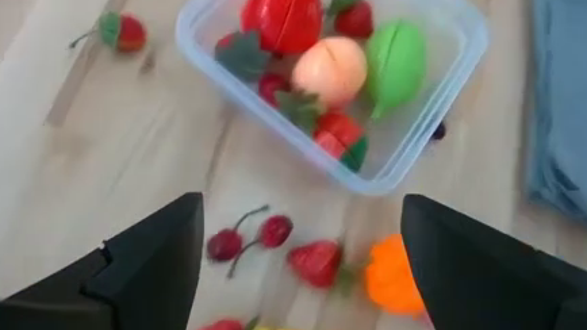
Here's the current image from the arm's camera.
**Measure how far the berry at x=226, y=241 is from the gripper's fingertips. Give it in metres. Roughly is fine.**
0.18

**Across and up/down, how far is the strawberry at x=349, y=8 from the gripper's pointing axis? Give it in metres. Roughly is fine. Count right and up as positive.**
[0.06, 0.03]

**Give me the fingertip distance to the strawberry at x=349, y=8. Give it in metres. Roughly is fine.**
0.27

